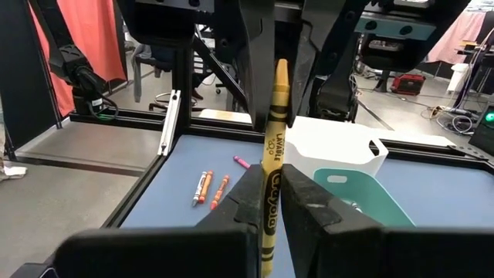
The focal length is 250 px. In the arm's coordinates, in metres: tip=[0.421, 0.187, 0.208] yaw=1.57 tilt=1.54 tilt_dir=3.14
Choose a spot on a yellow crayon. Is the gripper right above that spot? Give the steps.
Yellow crayon: pixel (273, 157)
Spot straight below the gripper: (269, 180)
Gap right in the picture ≈ 0.000 m
Gap up in the picture ≈ -0.005 m, ignoring height (the point only appears above the landing spot because of the viewpoint)
Picture right, in the arm's axes = (cos(yaw), sin(yaw)) = (cos(1.57), sin(1.57)) = (0.001, 1.000)
Picture up, in the arm's axes = (-sin(yaw), cos(yaw)) = (-1.000, 0.001)
Move = gap right × picture right + gap up × picture up = 0.000 × (0.001, 1.000) + (-0.005) × (-1.000, 0.001) = (0.005, 0.000) m
New position = tip + move = (0.421, 0.187) + (0.005, 0.000) = (0.426, 0.187) m
Length of the move = √(0.005² + 0.000²) = 0.005 m
Lined up (within 0.02 m)? 0.005 < 0.02, so yes
